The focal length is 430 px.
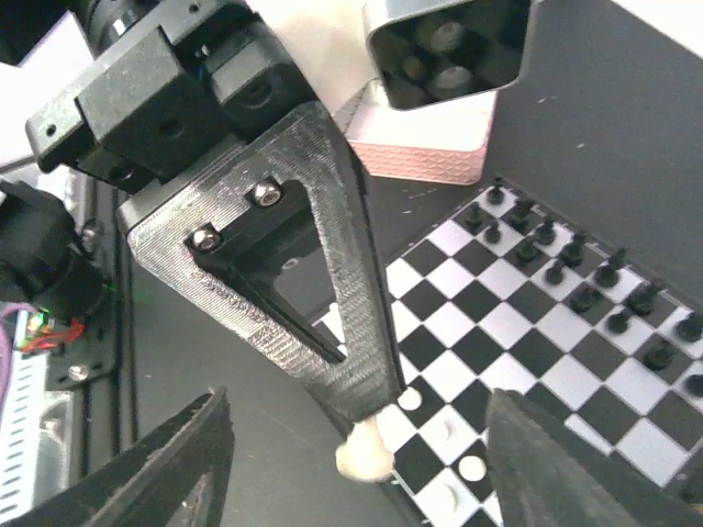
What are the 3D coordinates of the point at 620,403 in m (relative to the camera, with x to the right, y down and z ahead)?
(0.196, 0.100, 0.306)

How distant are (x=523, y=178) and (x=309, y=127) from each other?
399 mm

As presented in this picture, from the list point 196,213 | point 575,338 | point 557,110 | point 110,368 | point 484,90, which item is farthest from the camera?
point 557,110

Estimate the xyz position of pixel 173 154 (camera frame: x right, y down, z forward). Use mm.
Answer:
(-45, -29, 111)

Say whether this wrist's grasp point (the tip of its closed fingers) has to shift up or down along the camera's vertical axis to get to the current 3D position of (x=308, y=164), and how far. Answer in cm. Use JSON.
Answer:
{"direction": "up", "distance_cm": 5.9}

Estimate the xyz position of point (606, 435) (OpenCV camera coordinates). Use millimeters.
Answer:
(181, 119, 296)

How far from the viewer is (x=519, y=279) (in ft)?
1.222

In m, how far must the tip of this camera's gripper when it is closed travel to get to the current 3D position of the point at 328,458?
0.269

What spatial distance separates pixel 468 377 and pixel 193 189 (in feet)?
0.923

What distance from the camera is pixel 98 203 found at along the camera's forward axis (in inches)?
21.68

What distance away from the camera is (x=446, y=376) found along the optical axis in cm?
33.9

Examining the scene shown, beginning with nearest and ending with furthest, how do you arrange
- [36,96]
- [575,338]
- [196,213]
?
1. [196,213]
2. [575,338]
3. [36,96]

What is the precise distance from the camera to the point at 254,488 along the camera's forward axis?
0.335m

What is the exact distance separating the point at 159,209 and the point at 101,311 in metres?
0.390

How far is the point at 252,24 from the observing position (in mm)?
100

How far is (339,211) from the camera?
11.0cm

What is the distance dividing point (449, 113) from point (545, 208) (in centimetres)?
18.5

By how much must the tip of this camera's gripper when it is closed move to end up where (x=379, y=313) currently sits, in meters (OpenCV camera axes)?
(0.006, -0.021, 0.015)

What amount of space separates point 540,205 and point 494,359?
6.54 inches

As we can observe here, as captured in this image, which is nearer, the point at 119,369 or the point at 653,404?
the point at 653,404

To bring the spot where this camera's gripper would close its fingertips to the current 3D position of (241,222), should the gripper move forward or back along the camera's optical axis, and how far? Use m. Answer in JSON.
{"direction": "forward", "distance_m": 0.022}

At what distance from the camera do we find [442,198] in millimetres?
457

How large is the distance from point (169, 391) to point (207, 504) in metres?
0.347

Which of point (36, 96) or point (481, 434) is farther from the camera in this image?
point (36, 96)

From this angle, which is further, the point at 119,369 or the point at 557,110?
the point at 557,110

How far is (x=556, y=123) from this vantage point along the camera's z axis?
48.6cm

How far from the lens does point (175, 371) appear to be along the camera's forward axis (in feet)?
1.322
